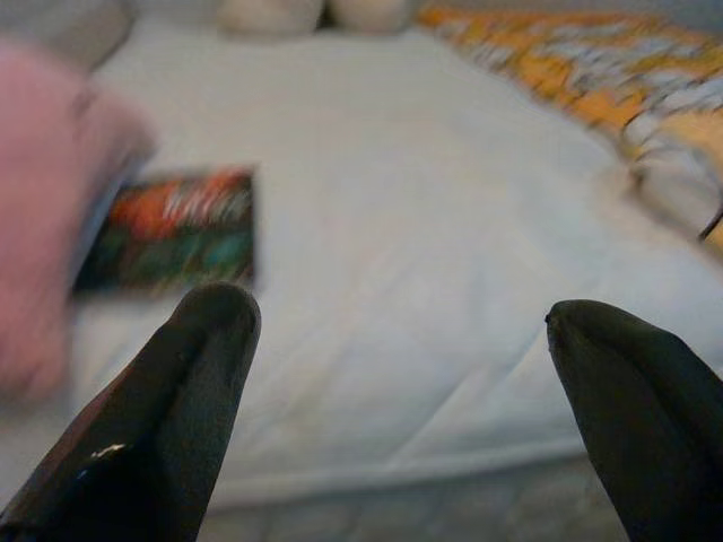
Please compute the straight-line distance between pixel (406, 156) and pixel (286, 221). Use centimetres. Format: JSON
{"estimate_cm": 21.0}
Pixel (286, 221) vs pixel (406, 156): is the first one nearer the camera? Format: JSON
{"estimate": true}
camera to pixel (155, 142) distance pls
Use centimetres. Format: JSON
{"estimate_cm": 56.8}
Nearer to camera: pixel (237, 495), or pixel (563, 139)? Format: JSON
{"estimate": "pixel (237, 495)"}
